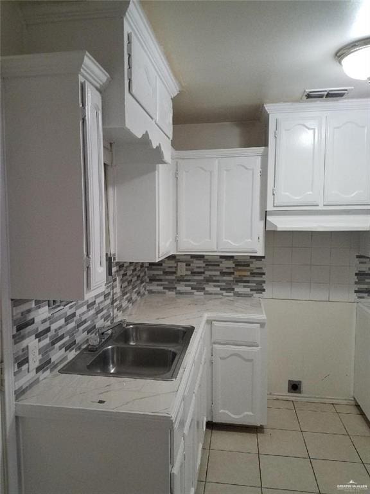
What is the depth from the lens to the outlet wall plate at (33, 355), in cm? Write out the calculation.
Opposite edges: (33, 340), (35, 370)
Physical span across the line of sight ≈ 12.6 cm
Apparent span = √((35 - 33)² + (370 - 340)²) = 30 px
Focal length ≈ 330 px
Distance = focal length × physical span / apparent span = 330 × 12.6 / 30 = 138.6 cm
